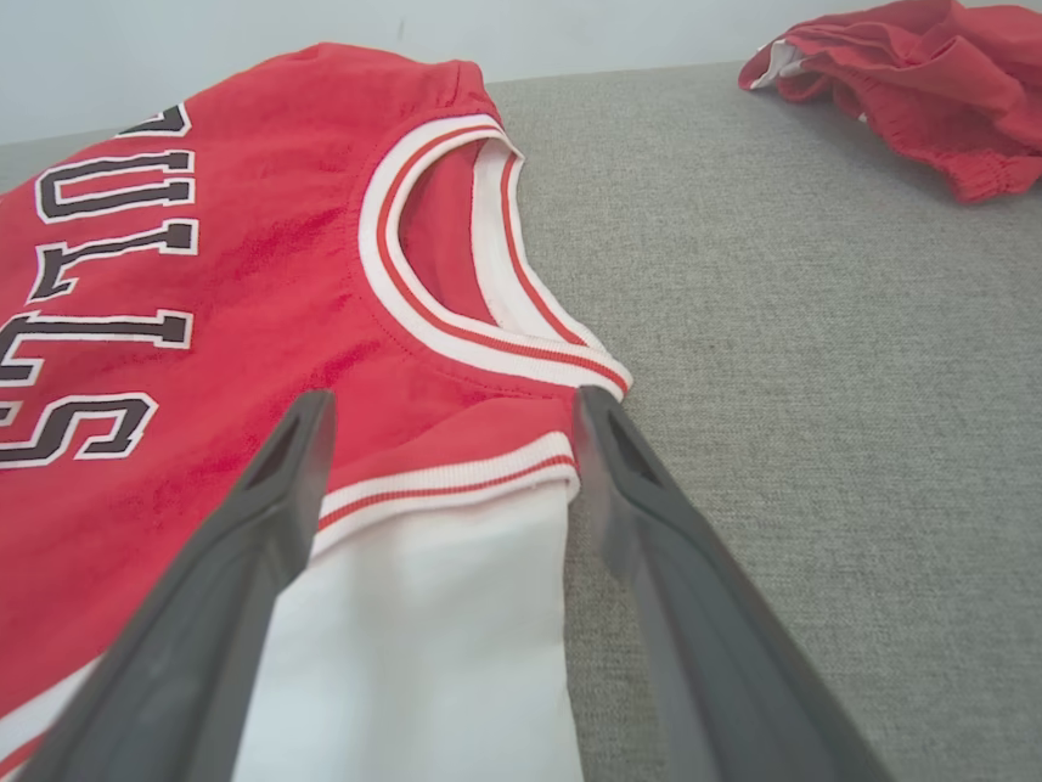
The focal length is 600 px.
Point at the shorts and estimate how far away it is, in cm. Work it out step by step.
Location: (1009, 101)
Opposite edges: (989, 198), (1016, 6)
Size in the image = √((1016 - 989)² + (198 - 6)²) = 194 px
Real size ≈ 7.0 cm
Depth = focal length · real size / size in the image = 600 · 7.0 / 194 = 21.6 cm
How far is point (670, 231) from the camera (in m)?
0.234
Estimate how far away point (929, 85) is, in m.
0.211
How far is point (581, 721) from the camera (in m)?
0.132
